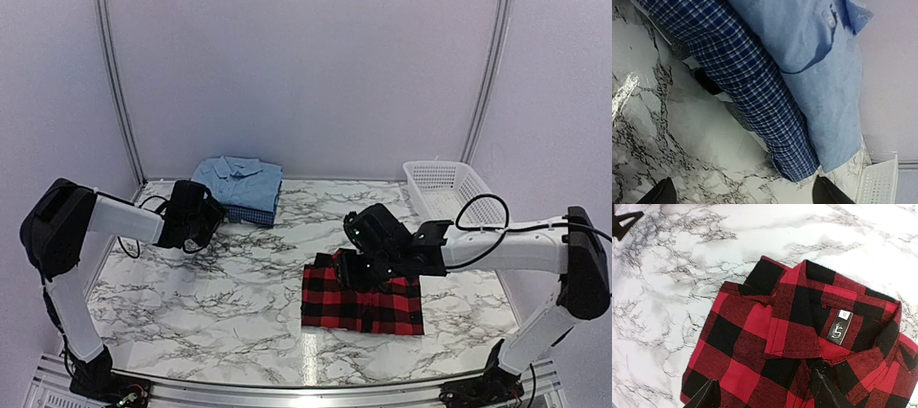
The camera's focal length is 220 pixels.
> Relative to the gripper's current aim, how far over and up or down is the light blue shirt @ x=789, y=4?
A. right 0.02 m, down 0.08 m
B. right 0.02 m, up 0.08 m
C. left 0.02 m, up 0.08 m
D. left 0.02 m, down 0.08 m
B
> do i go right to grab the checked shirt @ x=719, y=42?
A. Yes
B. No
B
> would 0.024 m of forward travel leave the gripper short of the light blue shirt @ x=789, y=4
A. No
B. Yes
B
